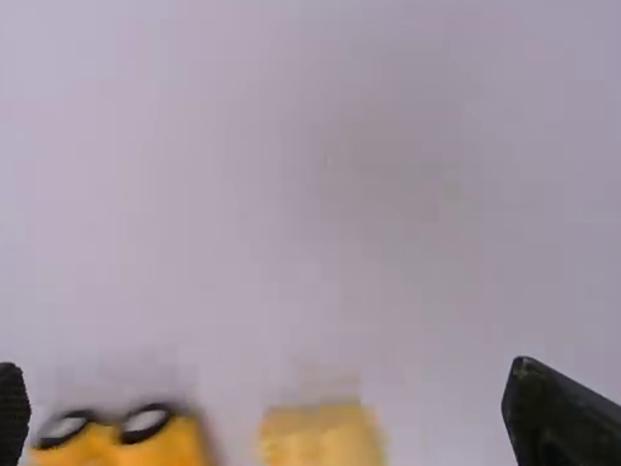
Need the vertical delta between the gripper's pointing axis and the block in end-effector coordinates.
down 4 inches
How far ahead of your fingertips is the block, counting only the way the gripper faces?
3 inches
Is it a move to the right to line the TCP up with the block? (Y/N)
Y
